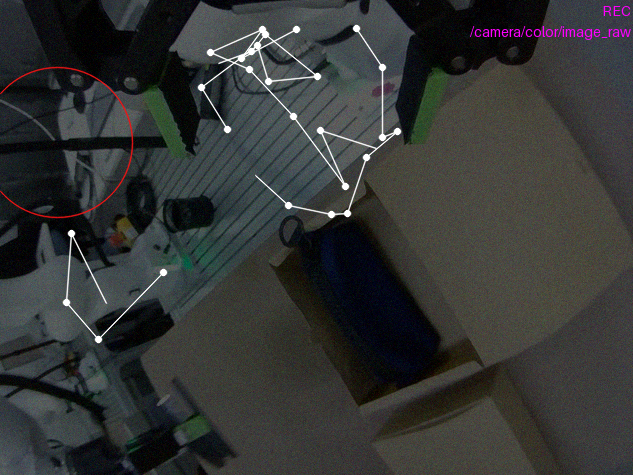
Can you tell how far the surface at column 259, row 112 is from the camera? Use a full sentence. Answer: Along the camera's viewing axis, the surface at column 259, row 112 is 741 mm out.
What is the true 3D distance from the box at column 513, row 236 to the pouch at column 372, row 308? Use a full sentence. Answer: From the box at column 513, row 236 to the pouch at column 372, row 308 it is 193 mm.
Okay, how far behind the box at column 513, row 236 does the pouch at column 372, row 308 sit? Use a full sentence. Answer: From the camera, the pouch at column 372, row 308 is more distant than the box at column 513, row 236 by 123 mm.
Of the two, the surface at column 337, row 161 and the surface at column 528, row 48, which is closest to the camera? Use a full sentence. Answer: For the surface at column 337, row 161 versus the surface at column 528, row 48, closer to the camera is the surface at column 528, row 48.
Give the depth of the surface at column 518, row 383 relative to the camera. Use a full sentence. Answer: From where the picture was taken, the surface at column 518, row 383 is about 394 mm away.
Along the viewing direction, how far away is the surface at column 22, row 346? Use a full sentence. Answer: The z-distance from the camera to the surface at column 22, row 346 is 2069 mm.
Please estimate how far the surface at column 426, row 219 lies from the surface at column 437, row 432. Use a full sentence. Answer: Measured in 3D, the distance from the surface at column 426, row 219 to the surface at column 437, row 432 is 254 mm.
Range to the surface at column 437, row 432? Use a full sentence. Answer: The z-distance from the camera to the surface at column 437, row 432 is 365 mm.
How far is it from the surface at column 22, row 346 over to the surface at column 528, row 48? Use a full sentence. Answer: distance from the surface at column 22, row 346 to the surface at column 528, row 48 is roughly 3273 mm
